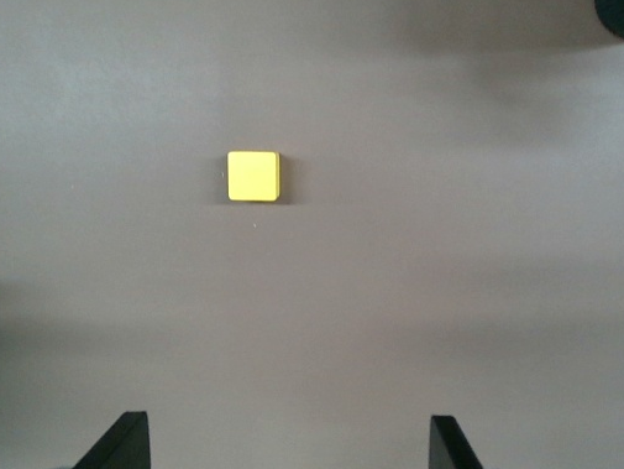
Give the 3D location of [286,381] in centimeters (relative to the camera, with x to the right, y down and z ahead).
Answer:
(-3.2, 18.3, 58.8)

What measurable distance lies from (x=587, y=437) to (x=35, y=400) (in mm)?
705

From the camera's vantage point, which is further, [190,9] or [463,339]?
[463,339]

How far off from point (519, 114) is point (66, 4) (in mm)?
507

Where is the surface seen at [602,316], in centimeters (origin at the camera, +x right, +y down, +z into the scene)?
(35.3, 9.9, 56.4)

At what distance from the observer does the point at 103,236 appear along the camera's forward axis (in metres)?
0.564

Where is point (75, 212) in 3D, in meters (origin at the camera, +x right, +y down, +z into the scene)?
(-0.273, -0.025, 0.560)

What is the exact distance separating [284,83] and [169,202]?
0.613 ft

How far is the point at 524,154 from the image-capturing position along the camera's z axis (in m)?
0.537

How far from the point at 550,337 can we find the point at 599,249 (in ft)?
0.393

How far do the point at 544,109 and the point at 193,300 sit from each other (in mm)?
458

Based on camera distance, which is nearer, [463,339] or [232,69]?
[232,69]

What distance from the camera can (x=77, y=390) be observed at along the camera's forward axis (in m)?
0.597

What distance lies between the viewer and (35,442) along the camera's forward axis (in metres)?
0.610

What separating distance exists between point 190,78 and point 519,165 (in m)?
0.380

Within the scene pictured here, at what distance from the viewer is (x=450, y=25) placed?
1.699ft

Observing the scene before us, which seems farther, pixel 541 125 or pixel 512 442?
pixel 512 442

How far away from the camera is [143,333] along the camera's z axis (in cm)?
58.2

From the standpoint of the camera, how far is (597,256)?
21.78 inches

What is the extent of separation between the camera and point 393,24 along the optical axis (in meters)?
0.519

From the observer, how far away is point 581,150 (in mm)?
535
